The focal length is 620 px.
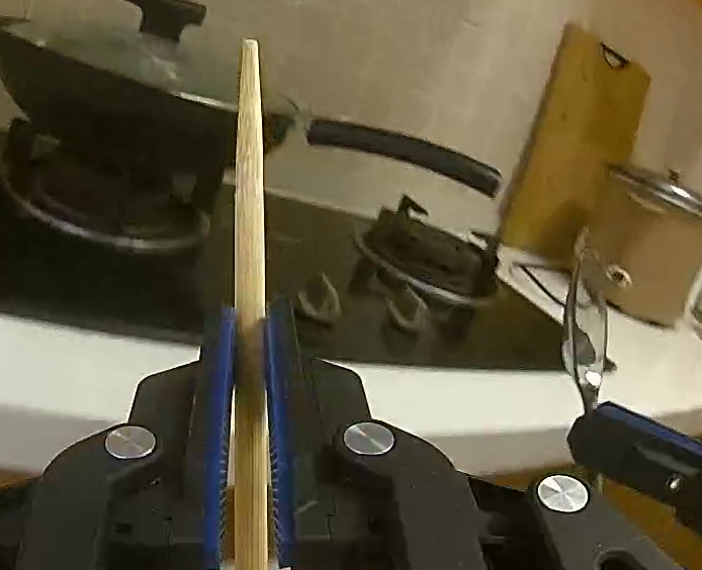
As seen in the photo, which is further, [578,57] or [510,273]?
[578,57]

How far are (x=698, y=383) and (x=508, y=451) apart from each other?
0.48m

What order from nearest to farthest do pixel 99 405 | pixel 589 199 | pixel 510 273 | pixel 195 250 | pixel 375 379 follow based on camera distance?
pixel 99 405
pixel 375 379
pixel 195 250
pixel 510 273
pixel 589 199

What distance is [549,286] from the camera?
3.351 ft

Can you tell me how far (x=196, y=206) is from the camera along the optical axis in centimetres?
64.5

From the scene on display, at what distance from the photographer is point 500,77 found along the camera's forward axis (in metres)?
1.08

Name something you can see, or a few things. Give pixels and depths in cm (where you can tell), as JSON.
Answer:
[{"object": "spoon", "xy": [583, 316]}, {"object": "wooden chopstick", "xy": [248, 206], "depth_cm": 15.2}, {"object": "cutting board", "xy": [579, 135], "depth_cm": 119.3}, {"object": "lidded wok", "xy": [143, 87], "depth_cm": 42.3}, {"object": "black hob", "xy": [151, 268], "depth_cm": 51.5}, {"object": "pot", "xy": [653, 246], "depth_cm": 99.9}]

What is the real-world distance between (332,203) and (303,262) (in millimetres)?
379

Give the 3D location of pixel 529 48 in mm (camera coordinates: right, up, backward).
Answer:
(351, 431, -1084)

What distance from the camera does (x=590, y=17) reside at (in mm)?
1116

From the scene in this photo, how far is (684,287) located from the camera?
1.02m

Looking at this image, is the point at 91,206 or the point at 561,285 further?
the point at 561,285

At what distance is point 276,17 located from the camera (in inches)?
33.50

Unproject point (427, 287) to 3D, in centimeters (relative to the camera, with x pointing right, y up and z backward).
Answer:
(9.1, -0.4, -74.2)

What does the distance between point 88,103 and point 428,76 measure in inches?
27.67

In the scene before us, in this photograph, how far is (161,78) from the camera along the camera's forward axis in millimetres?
441

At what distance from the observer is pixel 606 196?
1.07m

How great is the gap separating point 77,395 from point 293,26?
0.71m
